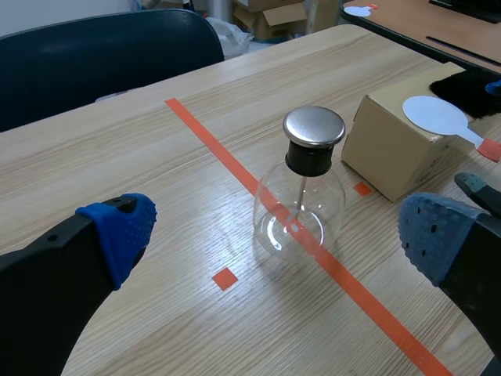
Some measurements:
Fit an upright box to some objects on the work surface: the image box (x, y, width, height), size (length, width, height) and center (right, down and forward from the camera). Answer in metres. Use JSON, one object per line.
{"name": "clear glass bottle", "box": [253, 106, 92, 156], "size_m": [0.077, 0.063, 0.151], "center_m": [0.047, 0.007, 0.294]}

